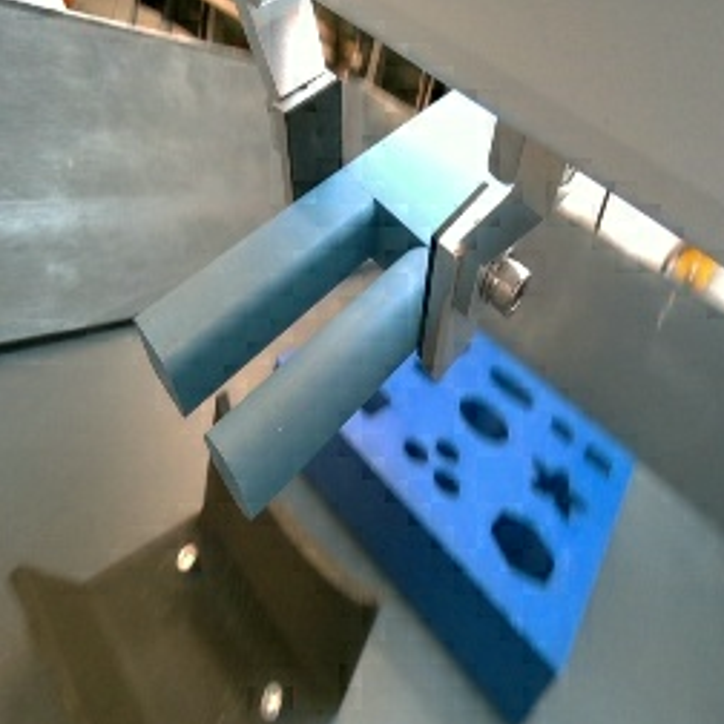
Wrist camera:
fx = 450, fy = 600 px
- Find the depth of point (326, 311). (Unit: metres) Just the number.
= 0.501
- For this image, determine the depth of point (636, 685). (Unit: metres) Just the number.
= 0.304
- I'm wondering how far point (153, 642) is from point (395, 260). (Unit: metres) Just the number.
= 0.185
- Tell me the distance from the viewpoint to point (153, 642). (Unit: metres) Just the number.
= 0.216
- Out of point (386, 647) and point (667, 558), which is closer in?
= point (386, 647)
